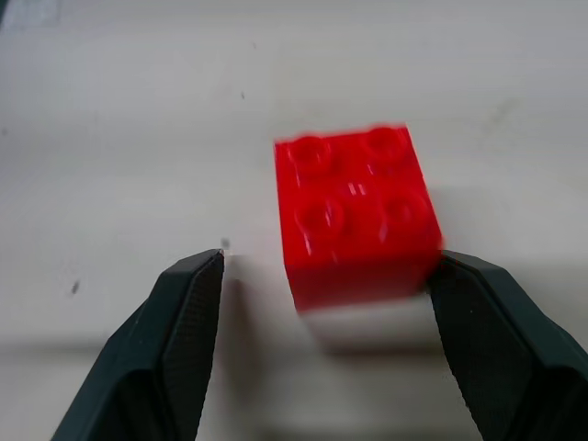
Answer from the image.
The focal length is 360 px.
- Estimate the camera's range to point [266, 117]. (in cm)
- About 13.3 cm
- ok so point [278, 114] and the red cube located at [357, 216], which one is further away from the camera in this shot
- Point [278, 114]
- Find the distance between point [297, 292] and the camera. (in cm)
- About 8.9 cm
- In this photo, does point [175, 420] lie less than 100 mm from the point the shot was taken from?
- Yes
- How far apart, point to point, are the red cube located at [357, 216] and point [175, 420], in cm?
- About 5.4 cm
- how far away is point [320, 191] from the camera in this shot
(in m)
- About 0.085 m
